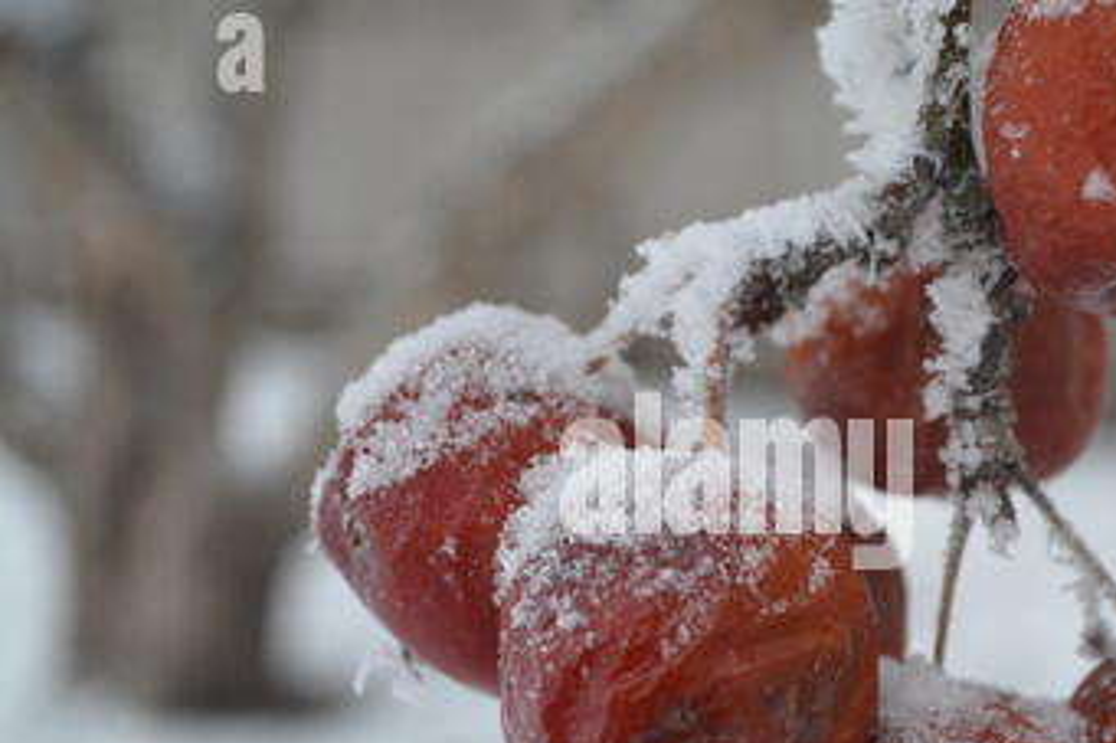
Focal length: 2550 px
Need depth of the frozen fruit skin at (688,685) from the camera.
approximately 0.195 m

I want to know how far the apple stem at (950,577) is from the camera.
approximately 0.226 m

Could you estimate how far point (734,260) is from the camera?
approximately 0.208 m

Could you work out the distance between the apple stem at (950,577) and point (734,260)?
approximately 0.037 m

I want to know how far point (662,522) is from the camera.
approximately 0.198 m

Range to point (515,688)?
approximately 0.200 m

Please report the distance between the lens and point (492,531).
approximately 0.214 m

Estimate the distance that separates point (515,688) and the frozen fruit skin at (688,685).
approximately 0.015 m

